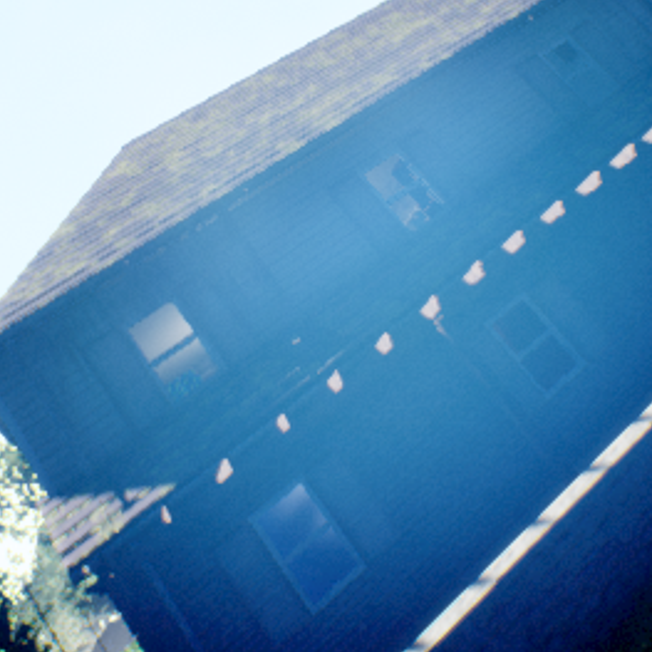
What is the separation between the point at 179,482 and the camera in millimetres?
11234

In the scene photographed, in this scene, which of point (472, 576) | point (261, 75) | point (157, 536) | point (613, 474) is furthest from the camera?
point (261, 75)

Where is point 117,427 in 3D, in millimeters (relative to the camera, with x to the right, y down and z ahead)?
(-3154, 1426, 12510)

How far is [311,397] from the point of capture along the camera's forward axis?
460 inches

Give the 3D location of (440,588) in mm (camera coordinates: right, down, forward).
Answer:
(1660, 3686, 12720)

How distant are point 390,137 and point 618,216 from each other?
15.1 feet

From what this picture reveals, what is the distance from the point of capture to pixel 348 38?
65.2ft

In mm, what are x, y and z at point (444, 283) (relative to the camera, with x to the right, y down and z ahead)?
(1885, -743, 12764)

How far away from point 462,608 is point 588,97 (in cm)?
1187

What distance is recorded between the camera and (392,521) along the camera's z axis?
12822 millimetres

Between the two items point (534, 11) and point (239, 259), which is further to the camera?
point (534, 11)

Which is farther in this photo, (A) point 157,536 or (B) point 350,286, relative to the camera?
(B) point 350,286

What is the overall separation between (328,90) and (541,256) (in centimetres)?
572

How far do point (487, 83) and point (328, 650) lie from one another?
34.0ft

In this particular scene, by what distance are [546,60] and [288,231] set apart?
22.5 feet

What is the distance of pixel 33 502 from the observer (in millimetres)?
59621

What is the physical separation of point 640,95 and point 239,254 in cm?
864

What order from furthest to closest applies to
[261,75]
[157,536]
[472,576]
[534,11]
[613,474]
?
[261,75] > [534,11] > [472,576] > [157,536] > [613,474]

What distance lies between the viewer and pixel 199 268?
13.4m

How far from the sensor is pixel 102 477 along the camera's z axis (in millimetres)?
12011

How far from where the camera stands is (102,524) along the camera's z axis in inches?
439

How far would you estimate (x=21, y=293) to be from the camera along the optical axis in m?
13.3

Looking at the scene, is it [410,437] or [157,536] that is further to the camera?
[410,437]
